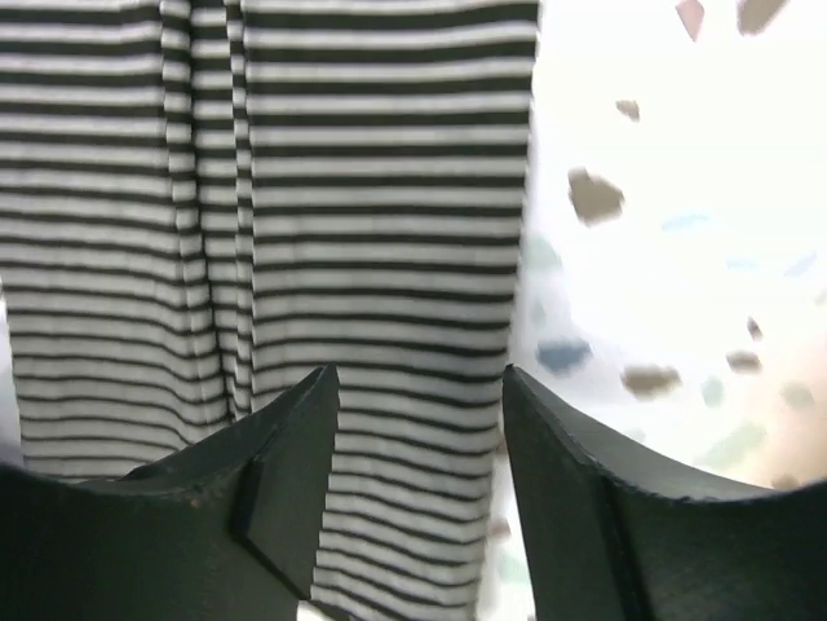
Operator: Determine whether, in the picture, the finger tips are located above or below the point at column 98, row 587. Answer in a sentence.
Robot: In the picture, the finger tips are above the point at column 98, row 587.
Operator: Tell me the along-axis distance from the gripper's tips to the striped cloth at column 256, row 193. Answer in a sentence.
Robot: Moving straight along its axis, the tool tip reaches the level of the striped cloth at column 256, row 193 after 7 cm.
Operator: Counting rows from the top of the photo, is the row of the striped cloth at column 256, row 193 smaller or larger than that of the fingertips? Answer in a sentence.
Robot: The row number is smaller for the striped cloth at column 256, row 193.
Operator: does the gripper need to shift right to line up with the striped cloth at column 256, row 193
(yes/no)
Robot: no
